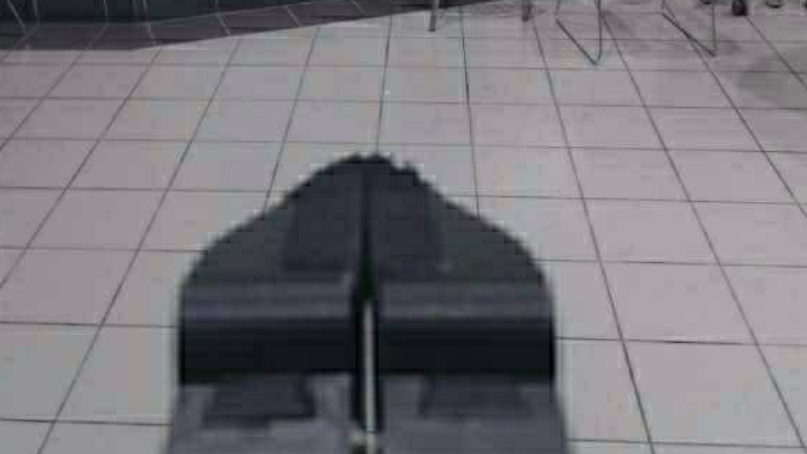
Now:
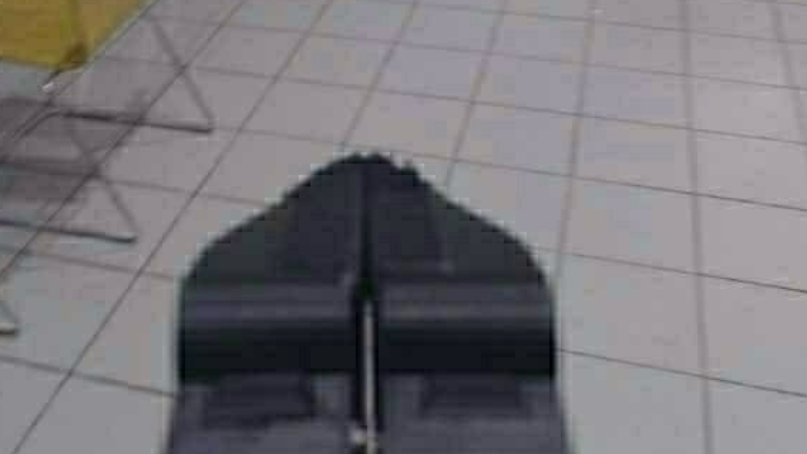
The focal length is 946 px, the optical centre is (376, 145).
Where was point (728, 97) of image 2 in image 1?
[512, 162]
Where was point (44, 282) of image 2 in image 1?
out of view
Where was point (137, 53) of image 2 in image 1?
out of view
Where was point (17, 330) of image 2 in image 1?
out of view
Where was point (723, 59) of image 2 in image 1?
[507, 126]
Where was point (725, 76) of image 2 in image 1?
[509, 142]
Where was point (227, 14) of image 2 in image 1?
[15, 127]
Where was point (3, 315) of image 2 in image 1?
out of view
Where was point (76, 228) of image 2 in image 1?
out of view
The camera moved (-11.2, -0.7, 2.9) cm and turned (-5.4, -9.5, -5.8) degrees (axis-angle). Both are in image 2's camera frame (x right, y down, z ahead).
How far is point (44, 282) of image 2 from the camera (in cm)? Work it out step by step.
Match in image 1: out of view, so can't triangulate
Estimated depth ≈ 185.0 cm
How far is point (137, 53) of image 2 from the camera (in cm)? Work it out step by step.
Match in image 1: out of view, so can't triangulate
Estimated depth ≈ 258.4 cm
